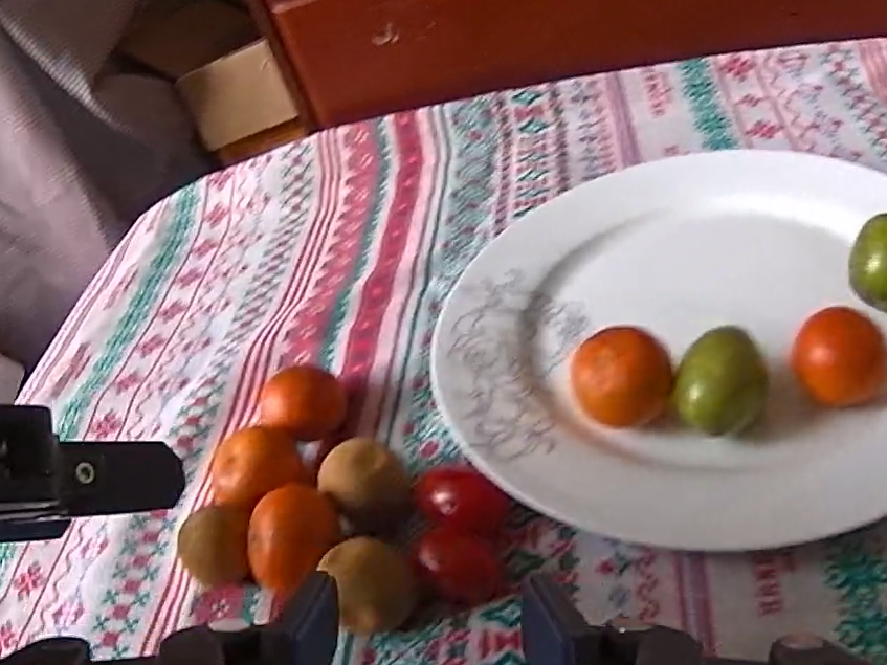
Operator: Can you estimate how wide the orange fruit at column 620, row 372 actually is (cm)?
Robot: about 3.1 centimetres
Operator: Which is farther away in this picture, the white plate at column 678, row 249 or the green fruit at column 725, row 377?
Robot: the white plate
